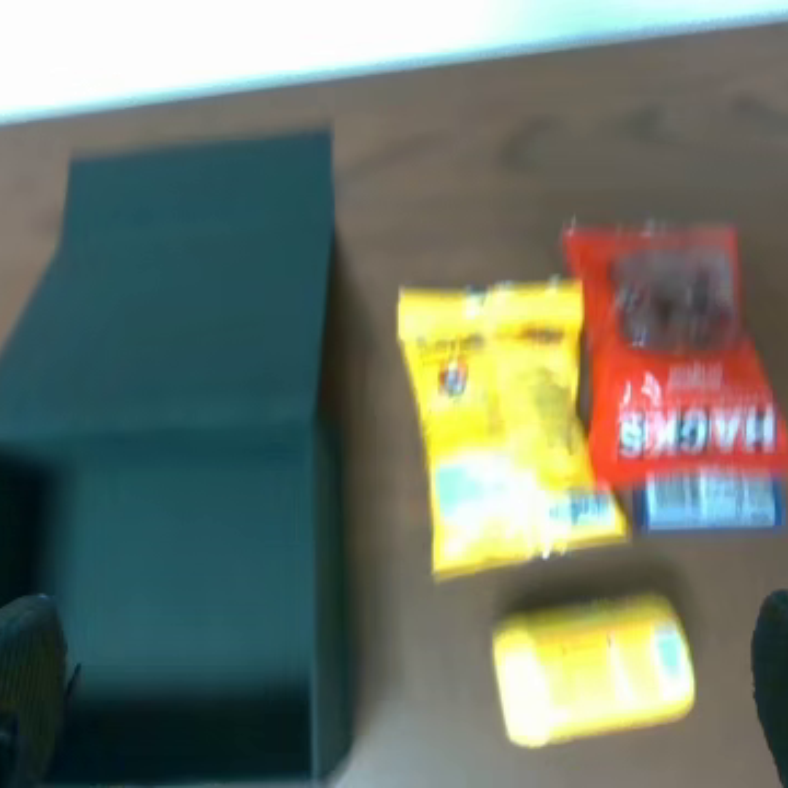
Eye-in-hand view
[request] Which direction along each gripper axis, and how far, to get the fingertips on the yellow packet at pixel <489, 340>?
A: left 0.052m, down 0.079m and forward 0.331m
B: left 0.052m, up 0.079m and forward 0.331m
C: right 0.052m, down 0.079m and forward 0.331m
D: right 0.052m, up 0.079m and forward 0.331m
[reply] C
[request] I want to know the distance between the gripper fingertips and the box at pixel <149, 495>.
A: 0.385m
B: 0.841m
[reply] A
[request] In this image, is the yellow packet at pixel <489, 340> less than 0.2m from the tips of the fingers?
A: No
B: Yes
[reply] A
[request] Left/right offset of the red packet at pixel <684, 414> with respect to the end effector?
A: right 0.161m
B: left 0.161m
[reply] A
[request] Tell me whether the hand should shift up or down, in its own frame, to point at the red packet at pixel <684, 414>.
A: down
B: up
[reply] A
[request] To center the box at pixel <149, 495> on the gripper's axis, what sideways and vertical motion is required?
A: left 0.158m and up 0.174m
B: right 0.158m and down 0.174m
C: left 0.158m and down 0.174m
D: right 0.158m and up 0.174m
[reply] C
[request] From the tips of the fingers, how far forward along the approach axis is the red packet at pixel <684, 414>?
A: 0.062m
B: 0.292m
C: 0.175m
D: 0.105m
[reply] B
